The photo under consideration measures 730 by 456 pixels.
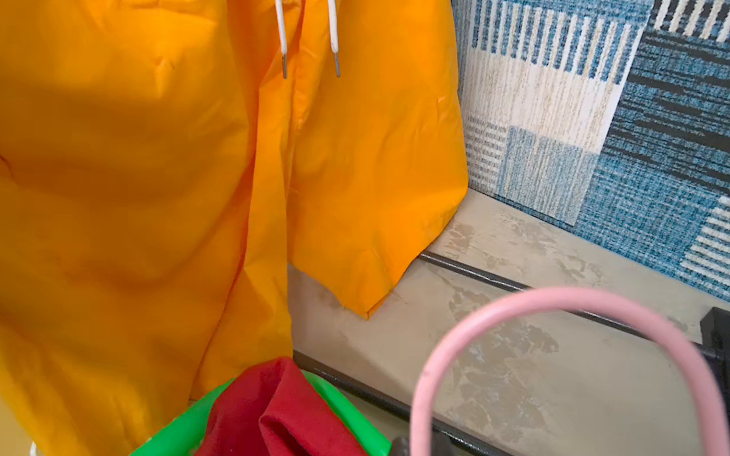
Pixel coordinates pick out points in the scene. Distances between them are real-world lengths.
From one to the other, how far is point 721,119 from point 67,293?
1.988 feet

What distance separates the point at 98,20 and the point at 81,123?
0.196 feet

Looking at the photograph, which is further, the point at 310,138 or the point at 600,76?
the point at 600,76

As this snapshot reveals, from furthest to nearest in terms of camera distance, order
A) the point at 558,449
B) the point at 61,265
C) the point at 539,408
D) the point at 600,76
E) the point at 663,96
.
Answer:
the point at 600,76 > the point at 663,96 > the point at 539,408 > the point at 558,449 > the point at 61,265

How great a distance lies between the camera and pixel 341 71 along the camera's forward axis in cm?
38.1

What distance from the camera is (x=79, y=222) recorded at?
1.017 ft

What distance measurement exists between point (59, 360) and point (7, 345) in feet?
0.101

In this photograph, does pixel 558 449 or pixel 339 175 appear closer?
pixel 558 449

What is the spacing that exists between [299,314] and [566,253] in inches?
13.84

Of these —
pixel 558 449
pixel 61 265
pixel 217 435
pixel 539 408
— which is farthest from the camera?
pixel 539 408

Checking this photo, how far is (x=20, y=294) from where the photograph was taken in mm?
269

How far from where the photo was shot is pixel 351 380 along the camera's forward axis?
38.9 centimetres

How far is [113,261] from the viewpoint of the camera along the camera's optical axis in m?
0.335

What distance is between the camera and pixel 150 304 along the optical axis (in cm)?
36.9

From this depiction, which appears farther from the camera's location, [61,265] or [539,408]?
[539,408]

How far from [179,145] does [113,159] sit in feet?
0.136

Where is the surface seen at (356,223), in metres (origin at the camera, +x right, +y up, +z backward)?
(-0.007, 0.005, -0.477)

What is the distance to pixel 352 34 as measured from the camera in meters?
0.369

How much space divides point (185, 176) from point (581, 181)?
1.555ft

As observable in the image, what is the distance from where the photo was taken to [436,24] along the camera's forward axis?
40.0 centimetres

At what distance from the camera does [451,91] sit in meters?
0.455

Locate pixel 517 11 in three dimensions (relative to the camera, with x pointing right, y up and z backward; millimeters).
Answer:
(191, 251, -474)

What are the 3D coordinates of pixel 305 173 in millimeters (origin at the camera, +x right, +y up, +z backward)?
(-58, 52, -427)
